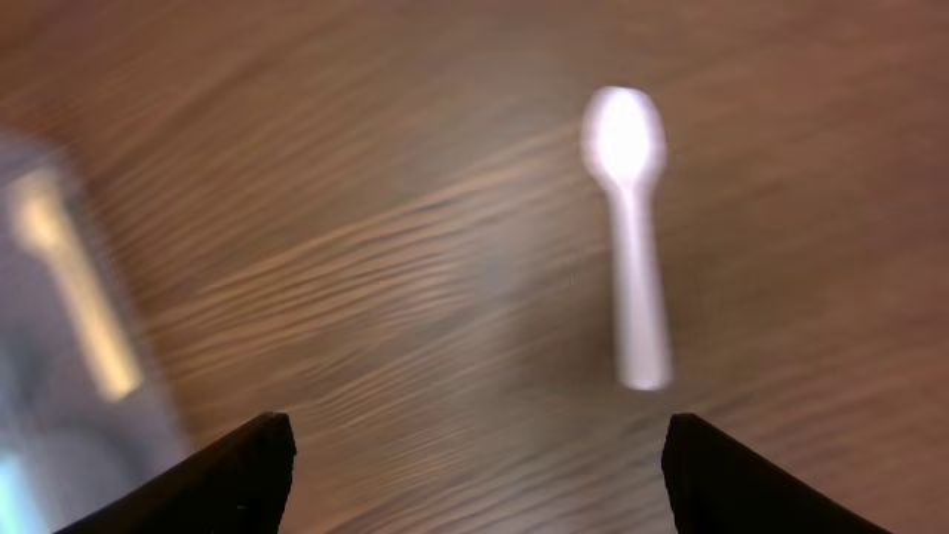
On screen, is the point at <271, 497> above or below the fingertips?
below
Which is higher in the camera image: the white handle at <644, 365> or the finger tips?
the white handle at <644, 365>
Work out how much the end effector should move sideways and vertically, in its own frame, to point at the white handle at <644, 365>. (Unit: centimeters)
right: 9.3, then down: 8.6
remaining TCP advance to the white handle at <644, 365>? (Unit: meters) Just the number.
0.143
